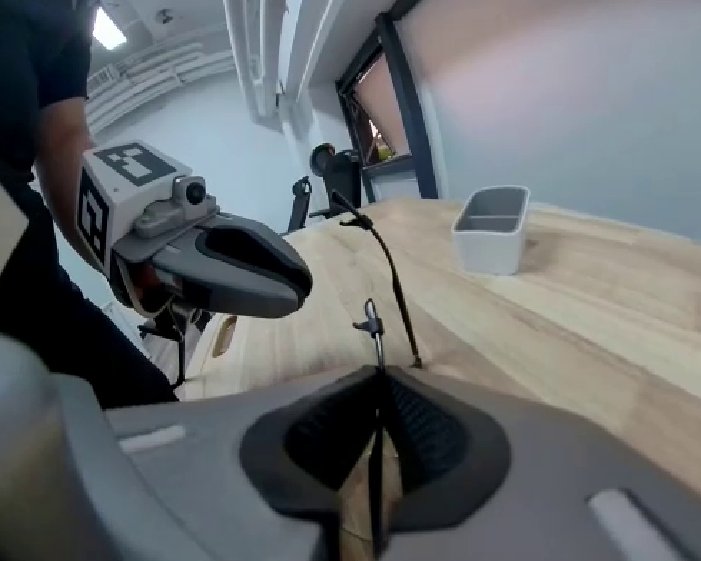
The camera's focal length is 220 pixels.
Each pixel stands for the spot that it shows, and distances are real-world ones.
(1) How far would I have to move to get from point column 495, row 93 to point column 391, row 318 in a straight line?
Solution: 99.6 cm.
(2) Who is nearer to the camera, point column 391, row 318 or point column 415, row 112?
Solution: Point column 391, row 318.
(3) Need depth of point column 223, row 169 from the camera.
Solution: 234.6 cm.
